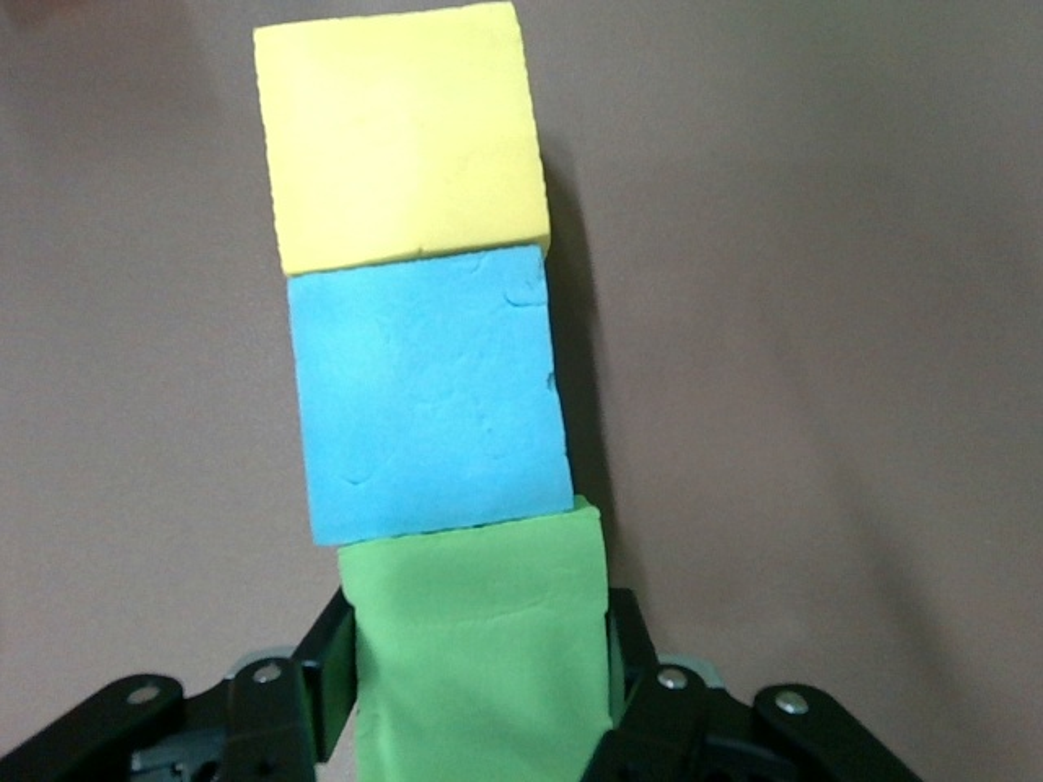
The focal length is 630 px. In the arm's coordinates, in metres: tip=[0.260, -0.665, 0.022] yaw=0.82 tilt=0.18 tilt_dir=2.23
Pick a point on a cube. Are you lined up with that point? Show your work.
Cube: pixel (476, 652)
Going straight down, the gripper lands at: (486, 637)
Error right in the image ~ -0.001 m
Error up in the image ~ 0.005 m, after correcting for the viewing angle (in raw pixels, the point is below the landing spot)
Image right, in the arm's axes = (cos(yaw), sin(yaw)) = (cos(0.82), sin(0.82)) = (0.682, 0.731)
Image up, in the arm's axes = (-sin(yaw), cos(yaw)) = (-0.731, 0.682)
Move = error right * image right + error up * image up = -0.001 * (0.682, 0.731) + 0.005 * (-0.731, 0.682) = (-0.004, 0.003) m
Target = tip + move = (0.260, -0.665) + (-0.004, 0.003) = (0.256, -0.662) m
Distance to move = sqrt((-0.004)**2 + 0.003**2) = 0.005 m
Lined up (within 0.02 m)? 0.005 < 0.02, so yes
